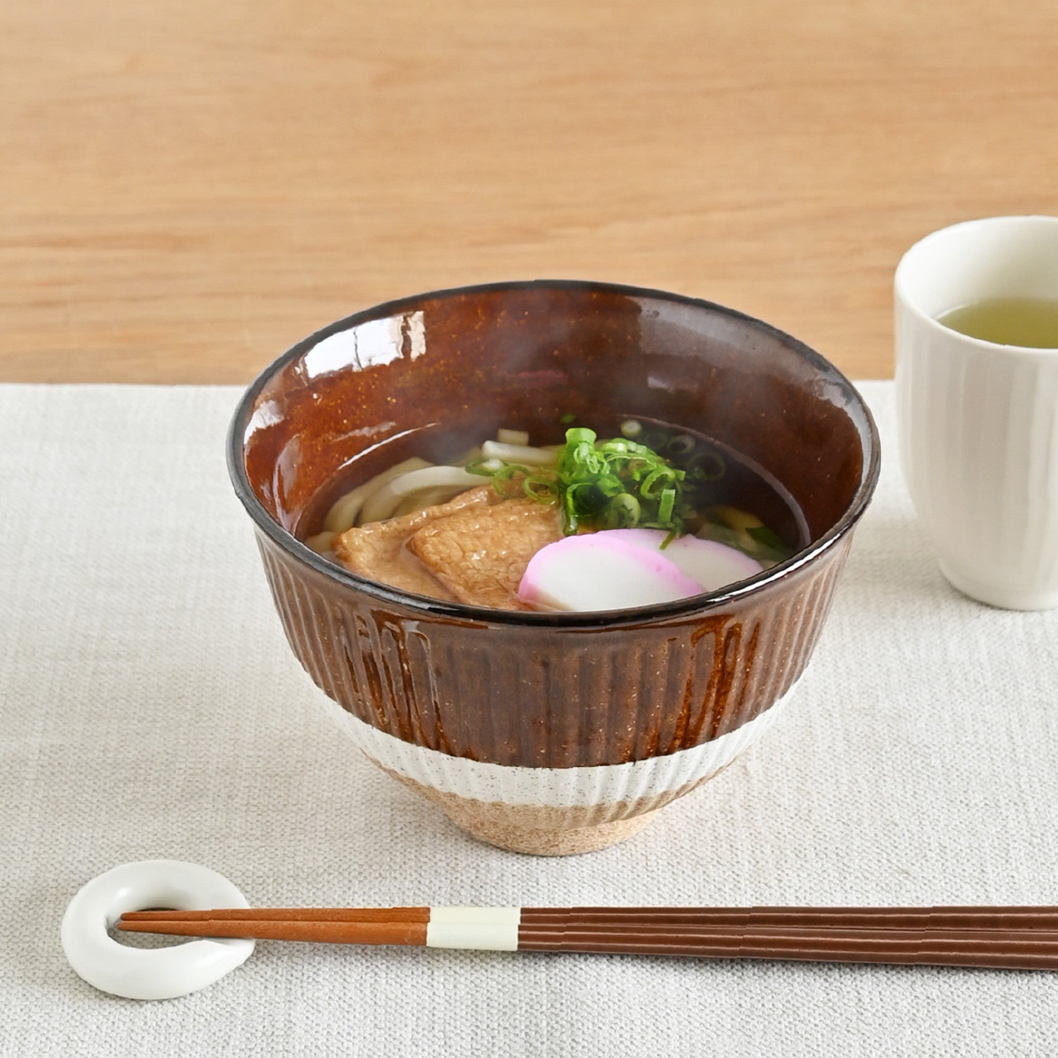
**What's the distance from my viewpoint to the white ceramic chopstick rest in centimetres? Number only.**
48.1

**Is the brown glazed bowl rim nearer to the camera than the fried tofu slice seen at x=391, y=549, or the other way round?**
brown glazed bowl rim

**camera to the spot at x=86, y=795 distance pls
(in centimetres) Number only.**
53.9

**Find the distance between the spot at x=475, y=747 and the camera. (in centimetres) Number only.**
47.4

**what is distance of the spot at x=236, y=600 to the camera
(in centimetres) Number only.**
61.1

